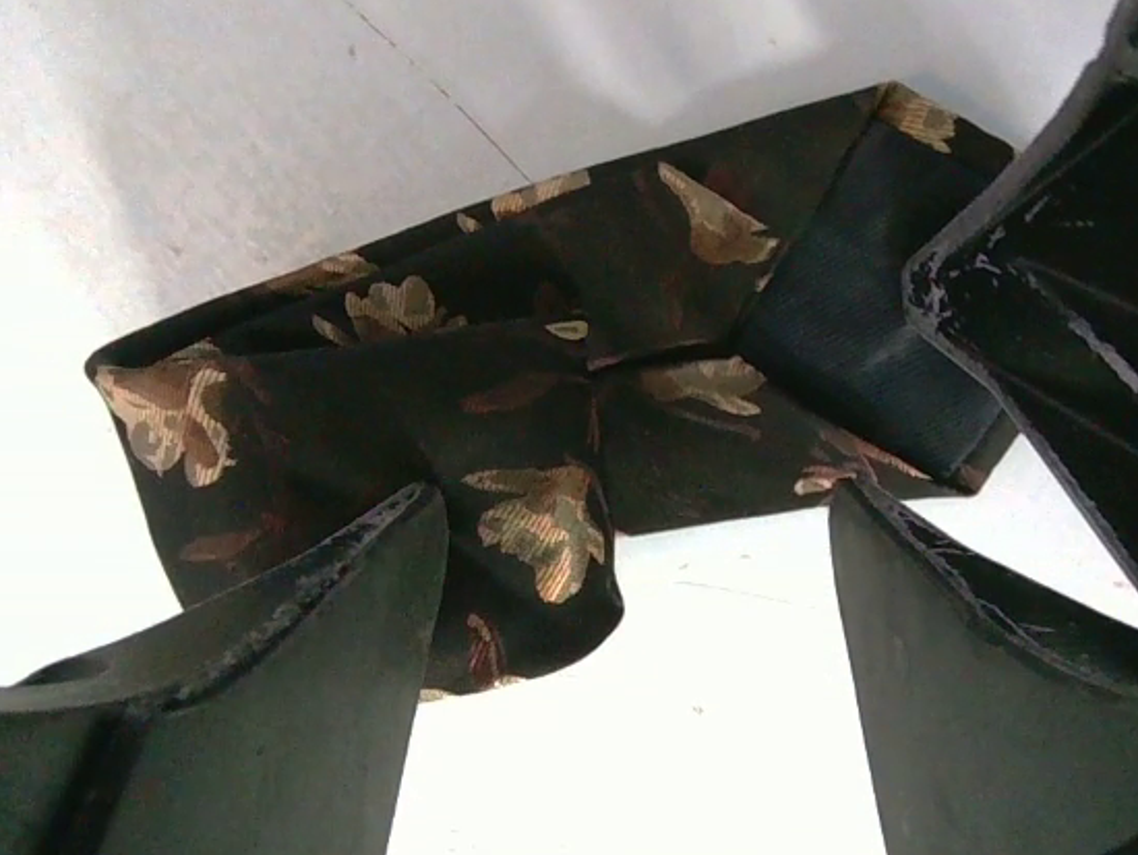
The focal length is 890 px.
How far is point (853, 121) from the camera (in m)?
0.154
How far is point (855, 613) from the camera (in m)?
0.129
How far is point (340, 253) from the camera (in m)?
0.180
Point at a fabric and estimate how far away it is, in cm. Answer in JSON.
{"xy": [516, 359], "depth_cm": 15.1}
